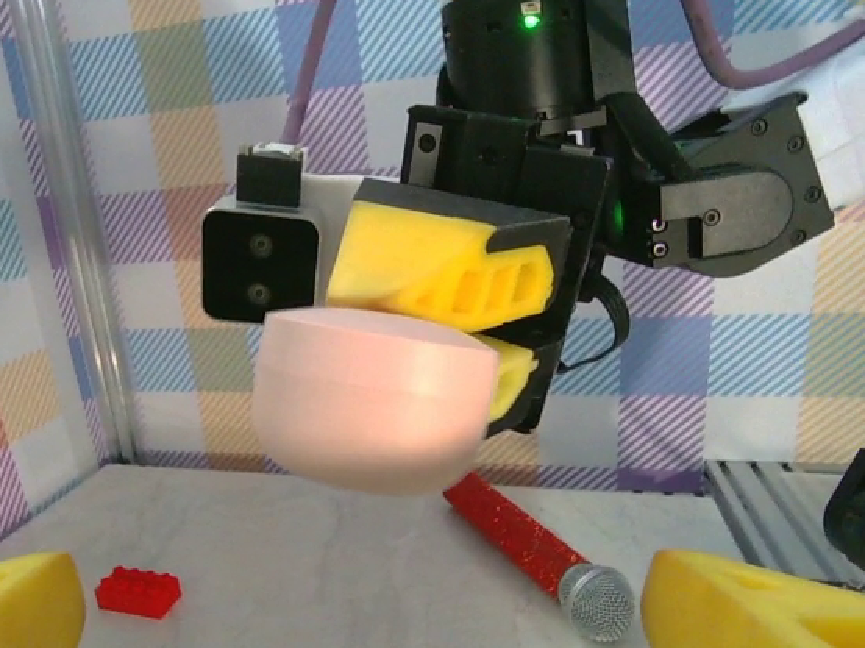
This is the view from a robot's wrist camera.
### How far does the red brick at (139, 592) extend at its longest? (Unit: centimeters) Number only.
7.0

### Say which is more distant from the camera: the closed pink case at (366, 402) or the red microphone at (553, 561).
red microphone

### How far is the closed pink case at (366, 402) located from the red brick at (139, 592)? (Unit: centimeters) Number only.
47.5

